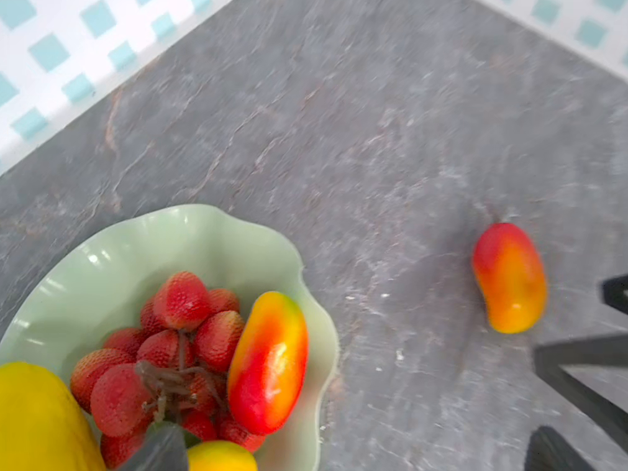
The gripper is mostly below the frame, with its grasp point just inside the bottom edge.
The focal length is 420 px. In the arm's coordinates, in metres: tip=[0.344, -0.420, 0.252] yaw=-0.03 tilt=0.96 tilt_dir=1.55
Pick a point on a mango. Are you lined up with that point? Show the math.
Mango: at (268, 366)
Spot straight below the gripper: (352, 456)
Error right in the image ≈ -0.049 m
Error up in the image ≈ 0.045 m
Image right, in the arm's axes = (cos(yaw), sin(yaw)) = (cos(-0.03), sin(-0.03)) = (1.000, -0.030)
Image up, in the arm's axes = (-sin(yaw), cos(yaw)) = (0.030, 1.000)
Move = error right * image right + error up * image up = -0.049 * (1.000, -0.030) + 0.045 * (0.030, 1.000) = (-0.048, 0.046) m
New position = tip + move = (0.344, -0.420) + (-0.048, 0.046) = (0.296, -0.374) m
Length of the move = sqrt((-0.048)^2 + 0.046^2) = 0.066 m
Lined up (within 0.02 m)? 0.066 >= 0.02, so no
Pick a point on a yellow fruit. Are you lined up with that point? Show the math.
Yellow fruit: at (36, 452)
Spot straight below the gripper: (352, 456)
Error right in the image ≈ -0.167 m
Error up in the image ≈ 0.002 m
Image right, in the arm's axes = (cos(yaw), sin(yaw)) = (cos(-0.03), sin(-0.03)) = (1.000, -0.030)
Image up, in the arm's axes = (-sin(yaw), cos(yaw)) = (0.030, 1.000)
Move = error right * image right + error up * image up = -0.167 * (1.000, -0.030) + 0.002 * (0.030, 1.000) = (-0.167, 0.007) m
New position = tip + move = (0.344, -0.420) + (-0.167, 0.007) = (0.177, -0.413) m
Length of the move = sqrt((-0.167)^2 + 0.007^2) = 0.167 m
Lined up (within 0.02 m)? 0.167 >= 0.02, so no
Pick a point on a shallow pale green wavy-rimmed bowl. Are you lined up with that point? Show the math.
Shallow pale green wavy-rimmed bowl: at (90, 297)
Spot straight below the gripper: (352, 456)
Error right in the image ≈ -0.195 m
Error up in the image ≈ 0.099 m
Image right, in the arm's axes = (cos(yaw), sin(yaw)) = (cos(-0.03), sin(-0.03)) = (1.000, -0.030)
Image up, in the arm's axes = (-sin(yaw), cos(yaw)) = (0.030, 1.000)
Move = error right * image right + error up * image up = -0.195 * (1.000, -0.030) + 0.099 * (0.030, 1.000) = (-0.192, 0.105) m
New position = tip + move = (0.344, -0.420) + (-0.192, 0.105) = (0.152, -0.315) m
Length of the move = sqrt((-0.192)^2 + 0.105^2) = 0.219 m
Lined up (within 0.02 m)? 0.219 >= 0.02, so no
